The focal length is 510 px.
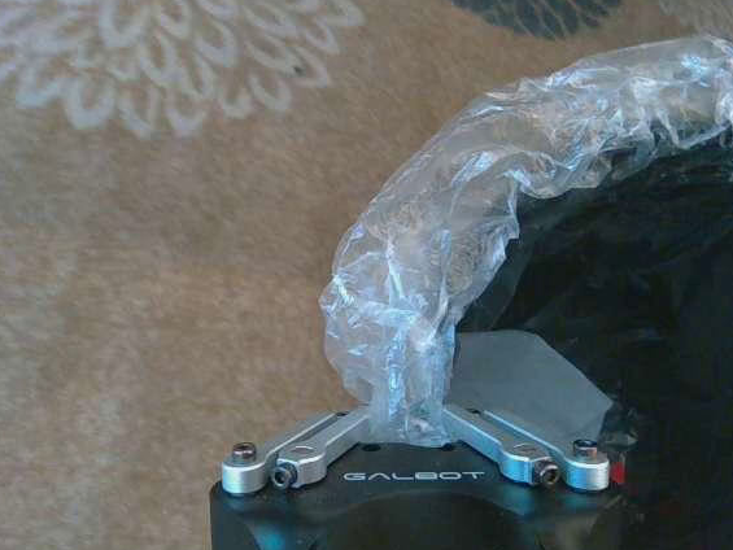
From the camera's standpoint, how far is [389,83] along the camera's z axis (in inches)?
22.61

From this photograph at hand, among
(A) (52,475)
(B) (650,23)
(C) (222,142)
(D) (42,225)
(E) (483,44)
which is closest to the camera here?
(A) (52,475)

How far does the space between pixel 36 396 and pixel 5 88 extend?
10.81 inches

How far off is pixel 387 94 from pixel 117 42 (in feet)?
0.904

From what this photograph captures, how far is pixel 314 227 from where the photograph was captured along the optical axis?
500 mm

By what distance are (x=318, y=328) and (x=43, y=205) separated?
0.258 meters

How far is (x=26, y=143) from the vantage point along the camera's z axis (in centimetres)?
44.7

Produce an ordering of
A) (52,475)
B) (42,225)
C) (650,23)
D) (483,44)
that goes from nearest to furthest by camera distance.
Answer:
(52,475), (42,225), (483,44), (650,23)

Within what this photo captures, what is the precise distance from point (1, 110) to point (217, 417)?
328mm

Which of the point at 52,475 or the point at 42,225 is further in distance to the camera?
the point at 42,225

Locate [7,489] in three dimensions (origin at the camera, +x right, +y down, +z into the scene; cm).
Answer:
(-26.3, 15.7, 37.2)

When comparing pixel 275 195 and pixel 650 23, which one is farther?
pixel 650 23

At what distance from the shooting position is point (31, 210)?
0.432m

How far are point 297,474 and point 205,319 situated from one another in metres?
0.335

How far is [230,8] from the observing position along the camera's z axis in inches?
21.43

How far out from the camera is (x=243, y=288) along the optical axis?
18.23 inches

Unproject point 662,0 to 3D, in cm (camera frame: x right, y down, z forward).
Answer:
(44.1, -40.9, 75.7)

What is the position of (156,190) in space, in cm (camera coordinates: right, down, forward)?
(-19.1, -7.7, 46.7)

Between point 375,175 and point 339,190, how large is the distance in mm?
44

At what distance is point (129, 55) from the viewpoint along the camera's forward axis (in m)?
0.497

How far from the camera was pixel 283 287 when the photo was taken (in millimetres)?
474

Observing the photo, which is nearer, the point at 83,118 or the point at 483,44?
the point at 83,118

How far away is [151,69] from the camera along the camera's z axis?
0.499m
